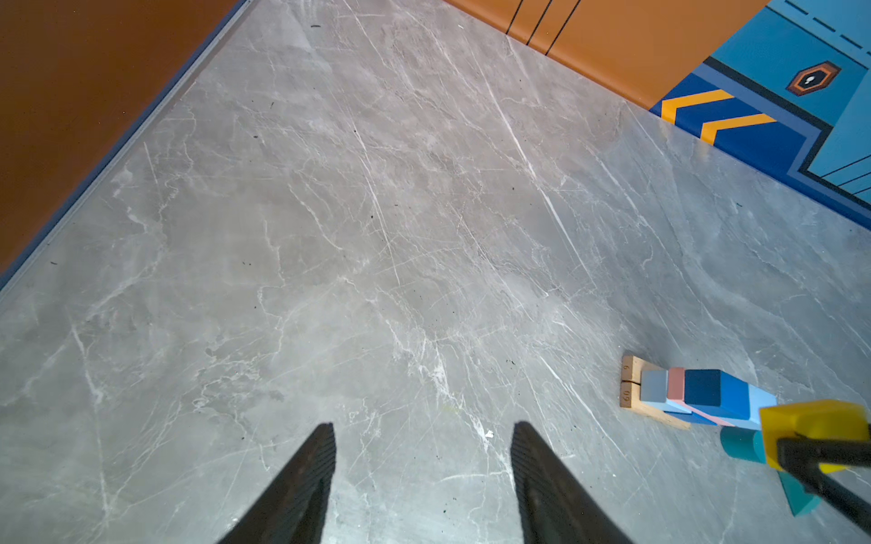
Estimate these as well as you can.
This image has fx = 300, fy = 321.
1. Would the teal cylinder remain out ahead of the end effector after it moves 10 inches forward?
no
2. Q: lateral offset of the yellow block at (781, 424) from the end effector's fingertips. I need it in inches.
right: 7.8 inches
3. Is the teal cylinder on the gripper's right or left side?
right
4. Depth reading at the yellow block at (781, 424)? I need it in inches.
6.6 inches
